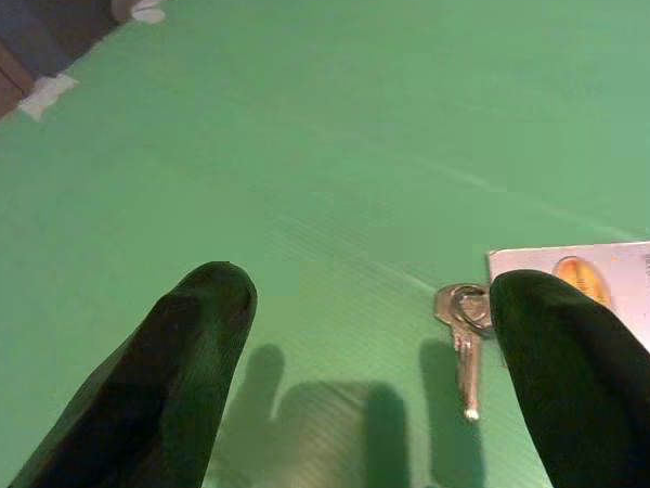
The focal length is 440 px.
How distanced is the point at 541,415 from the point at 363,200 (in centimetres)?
15.4

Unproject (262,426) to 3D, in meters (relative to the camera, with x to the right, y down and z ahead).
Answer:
(-0.025, 0.074, 0.178)

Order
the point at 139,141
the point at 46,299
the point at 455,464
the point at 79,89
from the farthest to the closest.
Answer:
the point at 79,89 > the point at 139,141 > the point at 46,299 > the point at 455,464

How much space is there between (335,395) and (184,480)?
0.372 feet

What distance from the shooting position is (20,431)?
0.675 feet

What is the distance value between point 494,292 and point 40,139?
350 millimetres

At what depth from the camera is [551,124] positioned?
21.7cm

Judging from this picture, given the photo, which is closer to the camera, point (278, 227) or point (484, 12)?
point (278, 227)

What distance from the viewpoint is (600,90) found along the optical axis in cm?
22.1

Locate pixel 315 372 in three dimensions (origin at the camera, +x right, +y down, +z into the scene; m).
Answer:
(-0.004, 0.054, 0.184)

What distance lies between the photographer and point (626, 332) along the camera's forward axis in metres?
0.070

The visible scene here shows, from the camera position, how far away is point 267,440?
175 mm

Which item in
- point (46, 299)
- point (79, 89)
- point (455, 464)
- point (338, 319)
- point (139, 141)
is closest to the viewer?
point (455, 464)

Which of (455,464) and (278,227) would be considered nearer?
(455,464)

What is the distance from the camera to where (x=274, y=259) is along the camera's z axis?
218 millimetres

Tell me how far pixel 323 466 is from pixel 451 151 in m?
0.159

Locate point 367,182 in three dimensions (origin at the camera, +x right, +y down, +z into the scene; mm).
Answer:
(22, -31, 228)

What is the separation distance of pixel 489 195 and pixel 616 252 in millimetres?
58

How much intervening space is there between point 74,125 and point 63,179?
55 mm

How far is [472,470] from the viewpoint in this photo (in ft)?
0.498

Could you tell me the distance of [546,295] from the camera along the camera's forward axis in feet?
0.266

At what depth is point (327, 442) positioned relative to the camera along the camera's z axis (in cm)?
16.9
